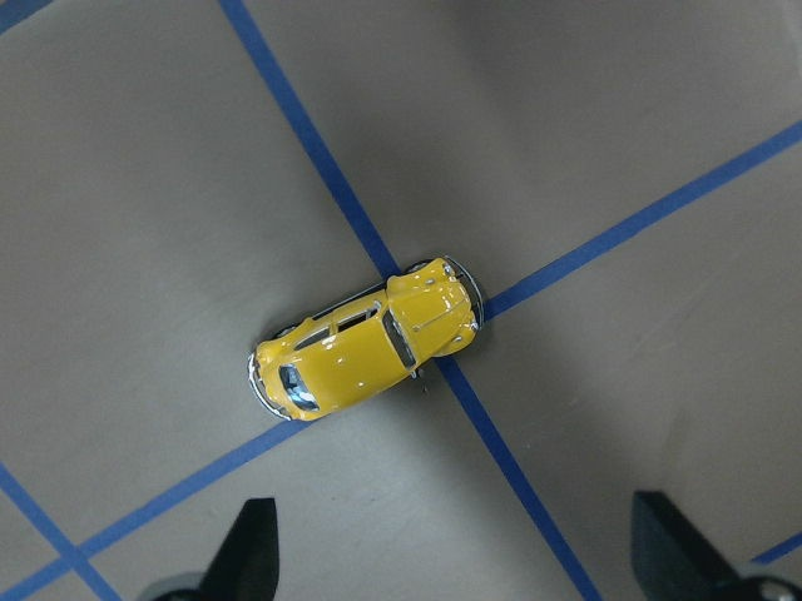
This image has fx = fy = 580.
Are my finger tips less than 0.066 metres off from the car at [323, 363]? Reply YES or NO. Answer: NO
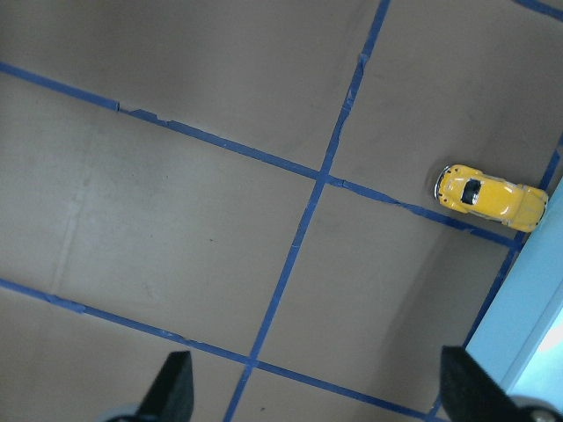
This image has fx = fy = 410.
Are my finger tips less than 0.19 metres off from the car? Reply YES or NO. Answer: NO
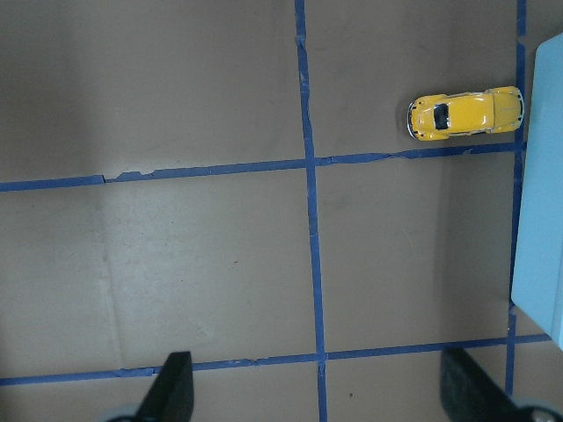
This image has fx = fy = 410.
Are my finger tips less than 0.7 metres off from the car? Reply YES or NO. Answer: YES
